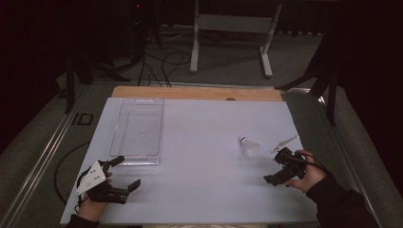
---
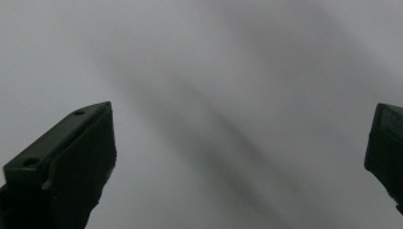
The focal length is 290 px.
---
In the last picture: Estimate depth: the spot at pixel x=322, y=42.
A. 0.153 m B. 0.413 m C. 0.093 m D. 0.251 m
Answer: A
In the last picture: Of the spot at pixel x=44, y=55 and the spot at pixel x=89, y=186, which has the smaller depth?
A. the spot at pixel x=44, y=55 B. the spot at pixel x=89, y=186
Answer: B
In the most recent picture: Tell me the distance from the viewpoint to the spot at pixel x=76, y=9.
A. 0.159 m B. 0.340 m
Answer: A
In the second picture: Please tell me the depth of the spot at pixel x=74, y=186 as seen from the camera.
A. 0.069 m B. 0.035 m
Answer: A
